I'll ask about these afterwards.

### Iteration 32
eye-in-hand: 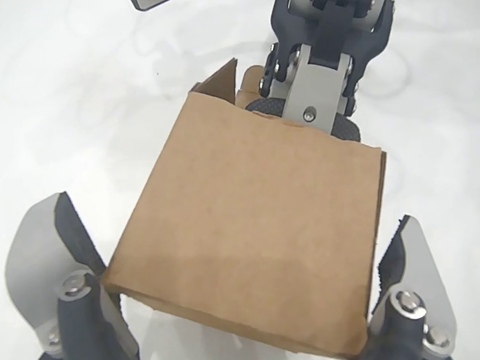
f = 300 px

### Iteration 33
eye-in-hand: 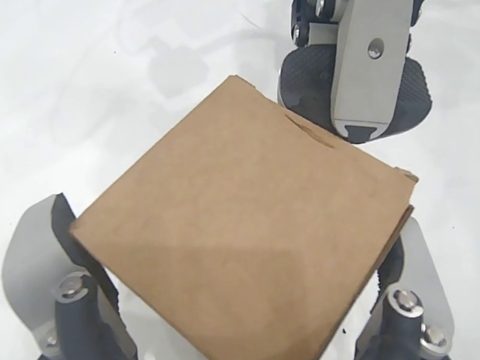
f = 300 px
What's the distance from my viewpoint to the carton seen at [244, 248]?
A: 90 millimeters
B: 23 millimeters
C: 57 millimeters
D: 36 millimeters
A

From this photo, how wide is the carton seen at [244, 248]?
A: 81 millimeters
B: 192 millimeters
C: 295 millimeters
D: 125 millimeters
A

